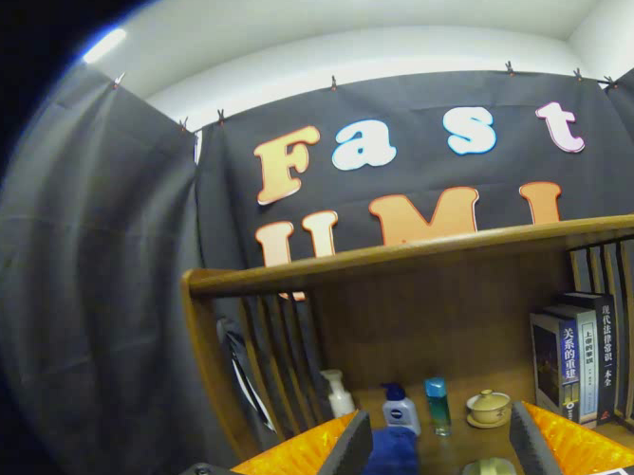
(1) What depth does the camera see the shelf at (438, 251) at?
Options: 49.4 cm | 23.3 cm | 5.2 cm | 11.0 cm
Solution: 23.3 cm
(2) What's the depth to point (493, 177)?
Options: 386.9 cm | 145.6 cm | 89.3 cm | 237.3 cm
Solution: 89.3 cm
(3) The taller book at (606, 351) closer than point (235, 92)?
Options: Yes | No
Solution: Yes
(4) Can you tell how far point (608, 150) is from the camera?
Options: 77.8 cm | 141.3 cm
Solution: 77.8 cm
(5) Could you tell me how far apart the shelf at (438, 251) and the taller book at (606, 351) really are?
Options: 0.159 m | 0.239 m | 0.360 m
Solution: 0.360 m
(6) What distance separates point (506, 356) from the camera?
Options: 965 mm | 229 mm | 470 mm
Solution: 470 mm
